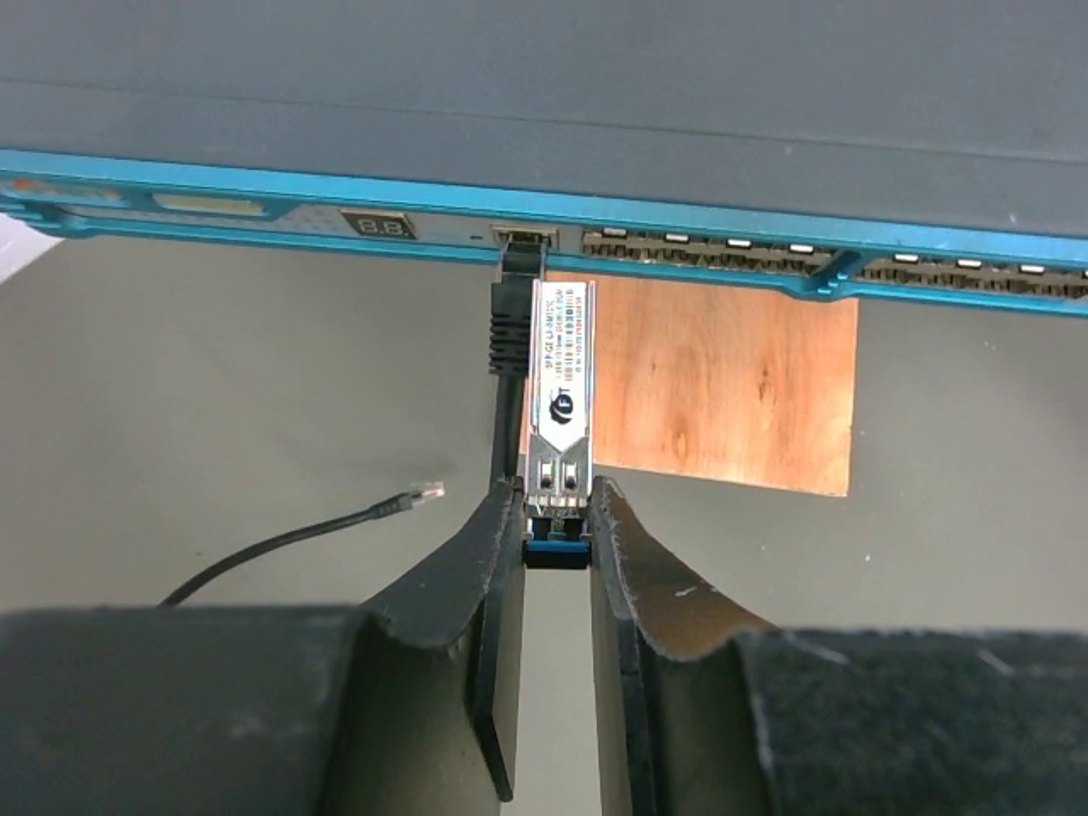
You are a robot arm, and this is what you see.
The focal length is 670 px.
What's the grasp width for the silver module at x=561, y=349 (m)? 0.013 m.
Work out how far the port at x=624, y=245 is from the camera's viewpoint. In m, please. 0.159 m.
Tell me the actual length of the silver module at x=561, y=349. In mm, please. 49 mm.
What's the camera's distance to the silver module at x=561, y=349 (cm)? 13.7 cm.
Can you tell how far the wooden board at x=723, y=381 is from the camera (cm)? 42.7 cm.
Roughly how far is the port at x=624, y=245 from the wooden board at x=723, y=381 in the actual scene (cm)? 28.4 cm.
